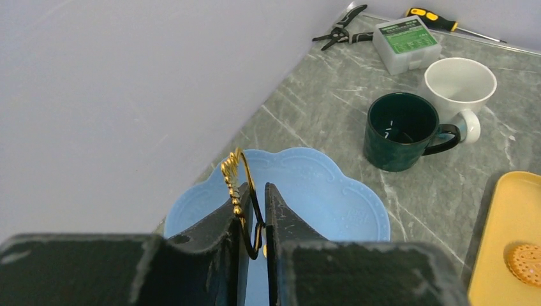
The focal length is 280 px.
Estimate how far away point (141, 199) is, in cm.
39.8
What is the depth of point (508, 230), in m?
0.35
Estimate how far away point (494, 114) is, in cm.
43.8
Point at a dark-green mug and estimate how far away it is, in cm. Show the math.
Position in the image: (402, 127)
Opposite edges: (388, 93), (419, 157)
Size in the image = √((419 − 388)² + (157 − 93)²) = 71 px
True size ≈ 9.8 cm
Distance from the camera = focal length × true size ÷ size in the image = 280 × 9.8 ÷ 71 = 38.6 cm
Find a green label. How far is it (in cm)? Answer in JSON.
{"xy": [408, 37], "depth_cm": 50.1}
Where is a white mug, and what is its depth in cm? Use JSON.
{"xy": [457, 87], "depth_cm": 41.1}
